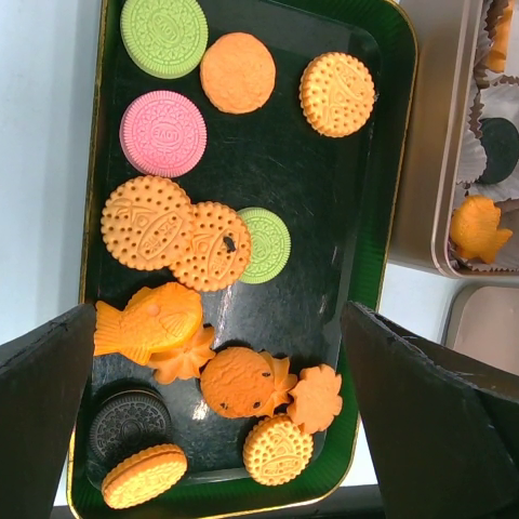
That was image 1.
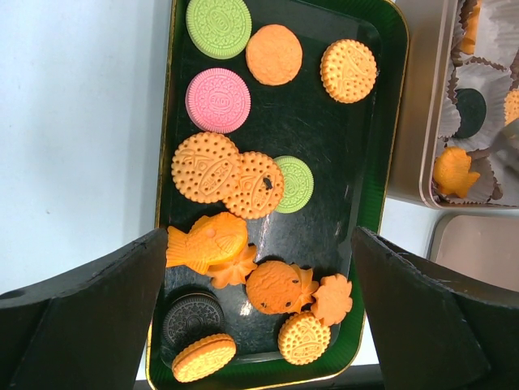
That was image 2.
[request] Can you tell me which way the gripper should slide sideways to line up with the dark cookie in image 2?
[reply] Right.
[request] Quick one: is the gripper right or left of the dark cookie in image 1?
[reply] Left.
